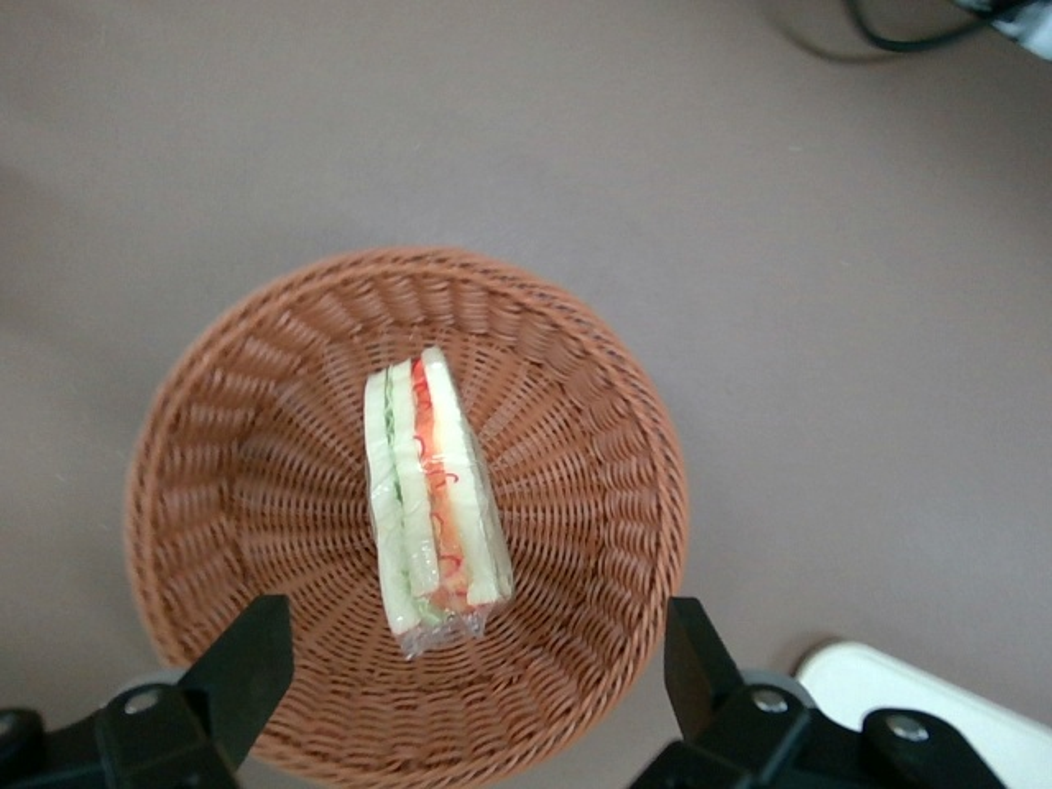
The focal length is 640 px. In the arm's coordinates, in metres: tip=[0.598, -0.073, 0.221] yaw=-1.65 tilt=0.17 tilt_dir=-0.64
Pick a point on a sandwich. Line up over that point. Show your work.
Sandwich: pixel (433, 490)
Going straight down, the gripper lands at: (477, 515)
Error right in the image ≈ -0.020 m
Error up in the image ≈ 0.009 m
Image right, in the arm's axes = (cos(yaw), sin(yaw)) = (cos(-1.65), sin(-1.65)) = (-0.079, -0.997)
Image up, in the arm's axes = (-sin(yaw), cos(yaw)) = (0.997, -0.079)
Move = error right · image right + error up · image up = -0.020 · (-0.079, -0.997) + 0.009 · (0.997, -0.079) = (0.011, 0.019) m
Target = tip + move = (0.598, -0.073) + (0.011, 0.019) = (0.609, -0.054) m
Length of the move = √(0.011² + 0.019²) = 0.022 m
Lined up to begin with (within 0.02 m)? 0.022 ≥ 0.02, so no
